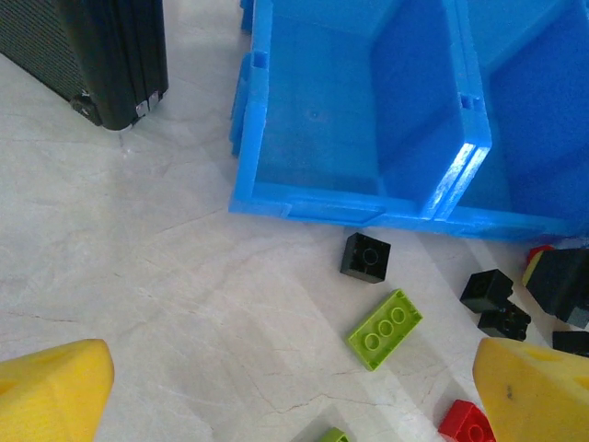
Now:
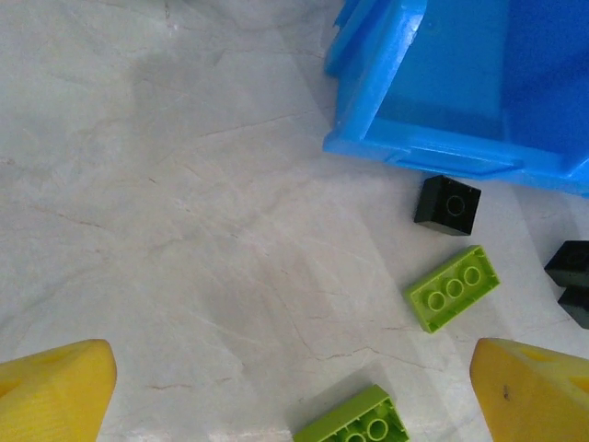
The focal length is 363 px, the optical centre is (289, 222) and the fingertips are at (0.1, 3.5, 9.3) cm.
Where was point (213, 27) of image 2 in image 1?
[159, 148]
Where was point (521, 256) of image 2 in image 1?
[438, 292]
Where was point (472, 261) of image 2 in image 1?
[396, 303]
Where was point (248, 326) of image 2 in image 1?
[212, 391]
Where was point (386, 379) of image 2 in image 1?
[343, 422]
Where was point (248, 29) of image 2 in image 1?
[187, 146]
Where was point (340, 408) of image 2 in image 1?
out of view
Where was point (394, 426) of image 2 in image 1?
out of view
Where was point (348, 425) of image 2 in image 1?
out of view
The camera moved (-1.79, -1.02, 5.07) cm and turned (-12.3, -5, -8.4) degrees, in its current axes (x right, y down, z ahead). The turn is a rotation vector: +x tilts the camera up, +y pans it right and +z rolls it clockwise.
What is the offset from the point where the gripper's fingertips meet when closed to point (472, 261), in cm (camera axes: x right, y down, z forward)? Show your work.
Same point in image 1: (396, 303)
Lens distortion: small
Corrected for the turn = (396, 303) rotated by (12.3, 5, 8.4) degrees = (420, 242)
Parallax in x = 420 - 472 = -52 px
Pixels from centre = 420 - 289 = 131 px
Depth = (focal length * move right - pixels from centre * move ahead) / parallax = (363 * (-1.79) - 131 * 5.07) / (-52) = (-649.77 - 664.17) / (-52) = -1313.94 / (-52) = 25.3 cm
Right of the camera ~ 13.0 cm
Down from the camera ~ 2.8 cm
Offset = (right, down, depth) - fingertips = (13.0, 2.8, 25.3) - (0.1, 3.5, 9.3) = (12.9, -0.7, 16.0) cm
If I closed now, would that point be between the fingertips? no
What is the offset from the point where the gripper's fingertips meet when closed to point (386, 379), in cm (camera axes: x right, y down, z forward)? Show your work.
Same point in image 1: (343, 422)
Lens distortion: small
Corrected for the turn = (343, 422) rotated by (12.3, 5, 8.4) degrees = (347, 339)
Parallax in y = 339 - 379 = -40 px
Pixels from centre = 339 - 222 = 117 px
Depth = (focal length * move down - pixels from centre * move ahead) / parallax = (363 * (-1.02) - 117 * 5.07) / (-40) = (-370.26 - 593.19) / (-40) = -963.45 / (-40) = 24.1 cm
Right of the camera ~ 6.5 cm
Down from the camera ~ 10.6 cm
Offset = (right, down, depth) - fingertips = (6.5, 10.6, 24.1) - (0.1, 3.5, 9.3) = (6.4, 7.1, 14.8) cm
If I closed now, would that point be between the fingertips? no
